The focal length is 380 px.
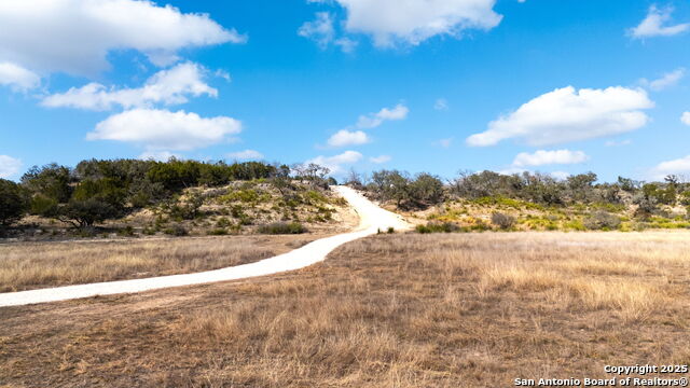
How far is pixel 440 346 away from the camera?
5488 millimetres

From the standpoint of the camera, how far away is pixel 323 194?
54.9 m

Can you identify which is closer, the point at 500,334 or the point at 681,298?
the point at 500,334

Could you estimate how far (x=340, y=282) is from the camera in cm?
1010

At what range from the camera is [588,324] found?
6254 mm

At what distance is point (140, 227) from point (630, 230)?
39425 mm

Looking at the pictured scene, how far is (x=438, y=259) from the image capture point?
1411 cm

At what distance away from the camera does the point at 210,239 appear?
918 inches

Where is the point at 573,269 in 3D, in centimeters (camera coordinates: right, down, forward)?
(668, 223, 1109)

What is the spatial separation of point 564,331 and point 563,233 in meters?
22.6

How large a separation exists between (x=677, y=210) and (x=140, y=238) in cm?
6037

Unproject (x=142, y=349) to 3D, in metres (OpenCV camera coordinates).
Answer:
(-2.96, 2.28, 5.55)

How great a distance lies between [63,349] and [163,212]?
34385 mm

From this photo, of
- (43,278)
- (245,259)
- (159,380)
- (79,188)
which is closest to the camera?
(159,380)

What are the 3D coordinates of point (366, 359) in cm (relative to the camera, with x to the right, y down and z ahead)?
(28, 218, 498)

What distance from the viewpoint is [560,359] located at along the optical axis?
494 cm

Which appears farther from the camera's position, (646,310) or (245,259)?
(245,259)

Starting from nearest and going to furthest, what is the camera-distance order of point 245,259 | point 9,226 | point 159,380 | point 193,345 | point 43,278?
1. point 159,380
2. point 193,345
3. point 43,278
4. point 245,259
5. point 9,226

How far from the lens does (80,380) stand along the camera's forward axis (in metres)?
4.57

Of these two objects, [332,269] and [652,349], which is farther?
[332,269]

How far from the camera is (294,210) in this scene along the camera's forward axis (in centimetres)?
4169

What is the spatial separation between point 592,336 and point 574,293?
2907 millimetres

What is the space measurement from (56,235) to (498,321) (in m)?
30.7
